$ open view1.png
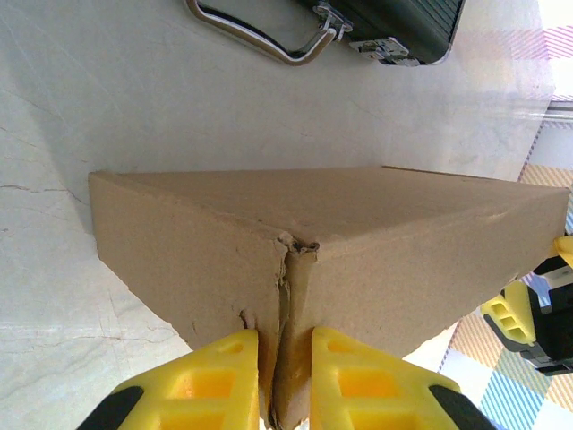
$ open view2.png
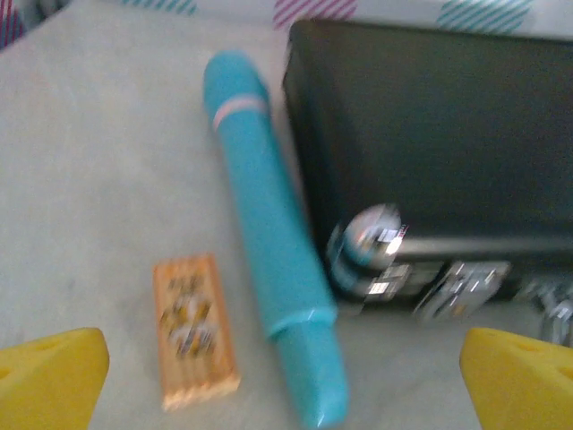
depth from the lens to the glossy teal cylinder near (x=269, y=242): 0.160m
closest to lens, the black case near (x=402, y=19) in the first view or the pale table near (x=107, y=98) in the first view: the pale table
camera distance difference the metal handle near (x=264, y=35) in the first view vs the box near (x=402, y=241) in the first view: 0.119m
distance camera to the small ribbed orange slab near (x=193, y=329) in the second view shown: 0.144m
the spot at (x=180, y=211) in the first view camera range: 0.115m
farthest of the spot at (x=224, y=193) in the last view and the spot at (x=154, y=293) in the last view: the spot at (x=224, y=193) in the last view
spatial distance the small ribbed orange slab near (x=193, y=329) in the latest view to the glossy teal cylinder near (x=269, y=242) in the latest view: 0.049m
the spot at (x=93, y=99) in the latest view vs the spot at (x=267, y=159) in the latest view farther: the spot at (x=93, y=99) in the latest view
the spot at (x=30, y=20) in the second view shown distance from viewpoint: 0.378m
